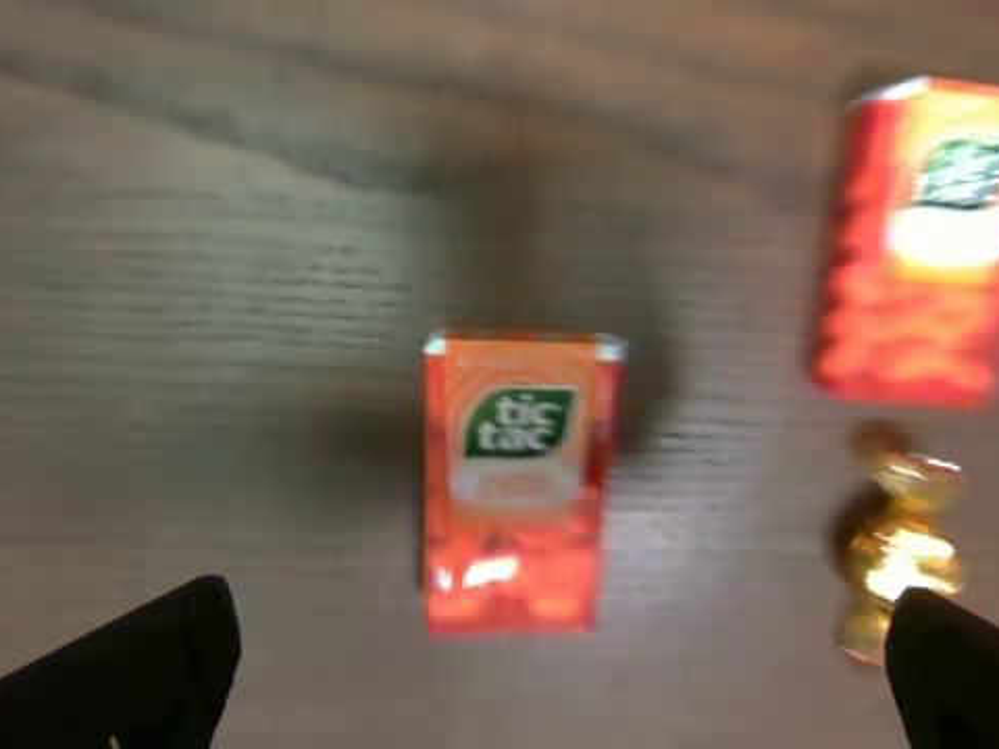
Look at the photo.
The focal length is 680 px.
fingertips to the orange box located at <523, 385> along approach axis = 4.8 centimeters
shift to point the jaws at the orange box located at <523, 385> = left by 0.7 centimeters and up by 1.4 centimeters
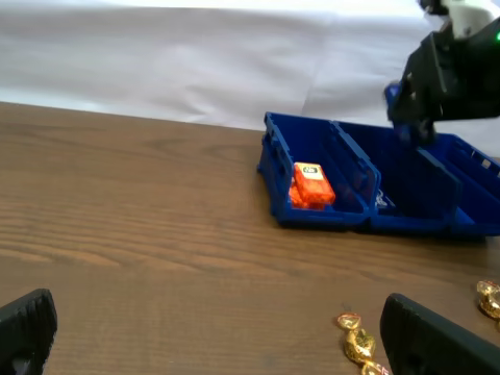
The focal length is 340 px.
fingertips to the gold-wrapped candy located at <360, 342> along approach axis = 12.8 centimeters
shift to point the jaws at the gold-wrapped candy located at <360, 342> = right by 12.1 centimeters and down by 16.6 centimeters
